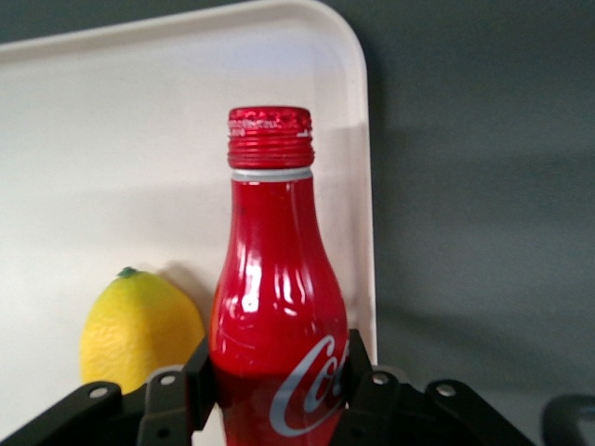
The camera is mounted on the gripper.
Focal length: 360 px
* **the tray located at (112, 139) camera range:** 19.4 cm
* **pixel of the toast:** no toast in view
* **the surface at (322, 81) distance from viewpoint:** 16.7 cm
* **the surface at (47, 137) depth estimate:** 20.2 cm
